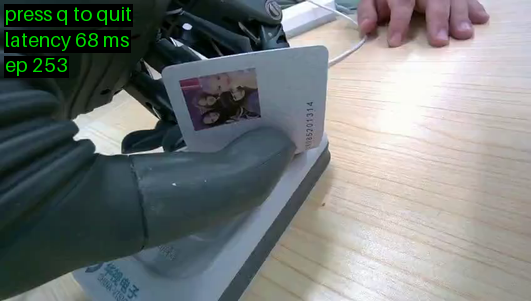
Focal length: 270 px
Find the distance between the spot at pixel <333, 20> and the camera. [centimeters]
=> From the viewpoint of this photo, the spot at pixel <333, 20> is 36.9cm away.
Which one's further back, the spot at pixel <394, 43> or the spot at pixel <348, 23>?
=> Of the spot at pixel <394, 43> and the spot at pixel <348, 23>, the more distant from the viewpoint is the spot at pixel <348, 23>.
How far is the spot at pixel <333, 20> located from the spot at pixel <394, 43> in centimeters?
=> The spot at pixel <394, 43> lies at a distance from the spot at pixel <333, 20> of about 14.1cm.
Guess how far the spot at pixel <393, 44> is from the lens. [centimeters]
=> The estimated depth of the spot at pixel <393, 44> from the camera is 25.6cm.
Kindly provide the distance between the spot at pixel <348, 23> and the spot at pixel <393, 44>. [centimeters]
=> The spot at pixel <348, 23> and the spot at pixel <393, 44> sit about 10.7cm from each other.
